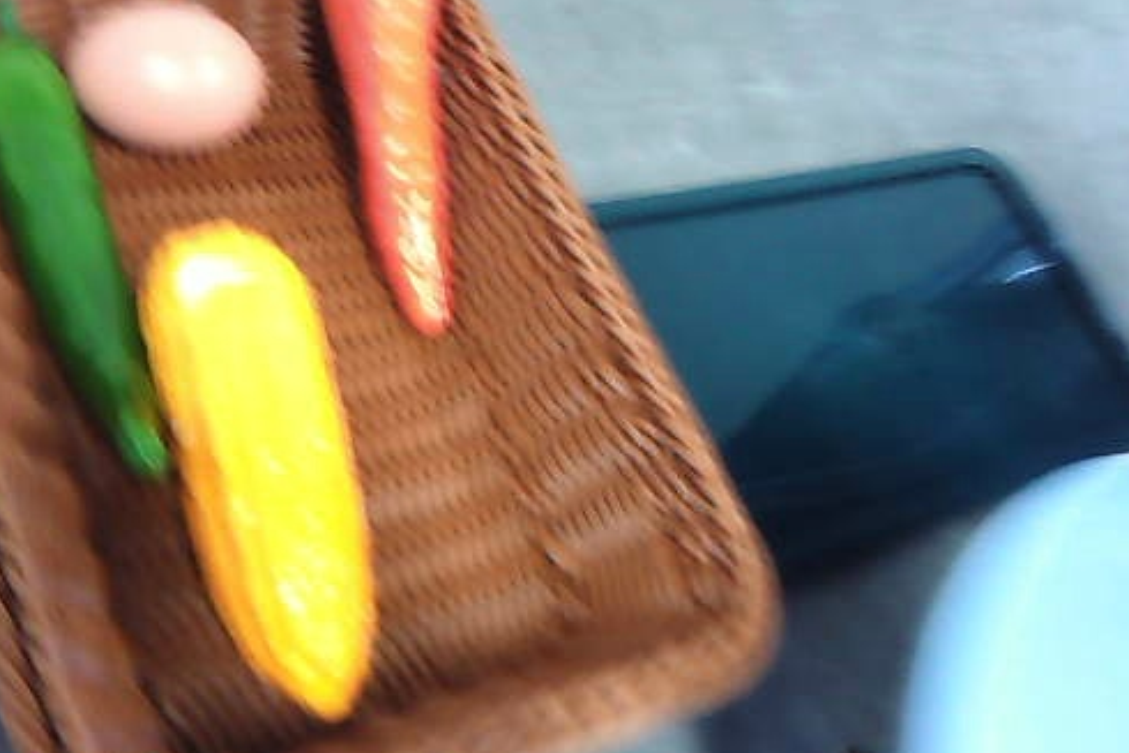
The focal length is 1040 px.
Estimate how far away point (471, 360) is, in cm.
36.3
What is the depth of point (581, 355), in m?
0.331
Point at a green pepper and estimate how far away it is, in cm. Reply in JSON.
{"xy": [65, 233], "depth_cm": 30.5}
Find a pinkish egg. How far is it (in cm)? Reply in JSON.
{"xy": [171, 74], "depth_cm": 33.6}
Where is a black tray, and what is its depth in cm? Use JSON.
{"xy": [906, 323], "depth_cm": 44.8}
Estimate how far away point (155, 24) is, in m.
0.338
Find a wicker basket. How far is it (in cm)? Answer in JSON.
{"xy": [664, 556], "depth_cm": 31.1}
